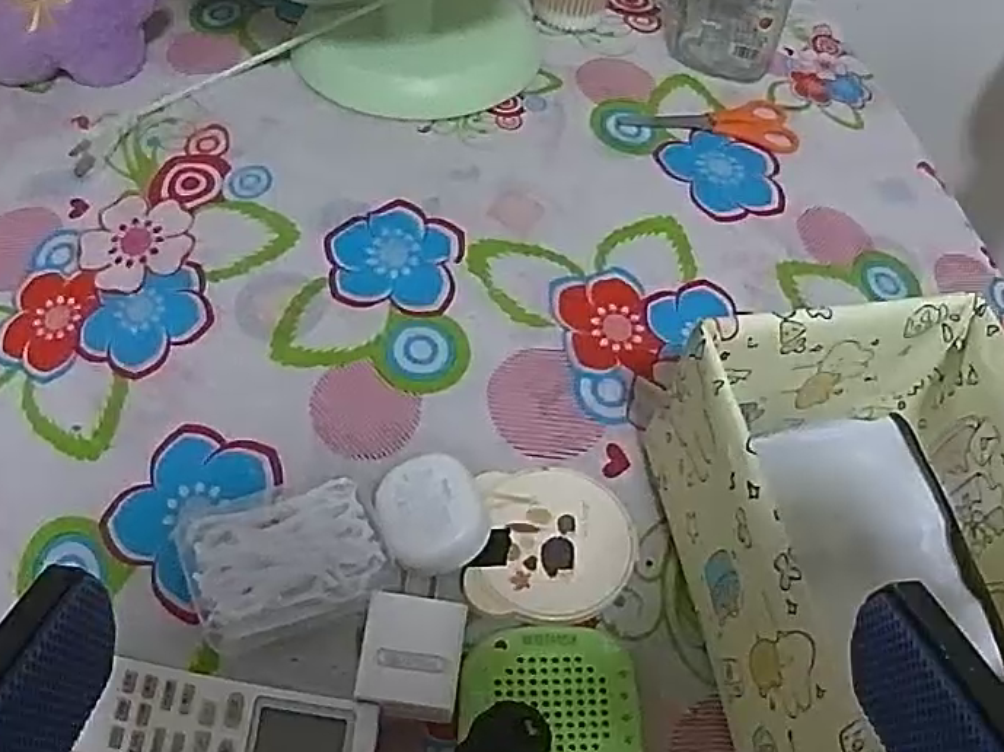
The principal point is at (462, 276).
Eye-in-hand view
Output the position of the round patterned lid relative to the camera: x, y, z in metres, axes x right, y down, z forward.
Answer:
(0.032, 0.101, 0.379)
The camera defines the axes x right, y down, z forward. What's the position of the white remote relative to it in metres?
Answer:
(-0.092, 0.158, 0.308)
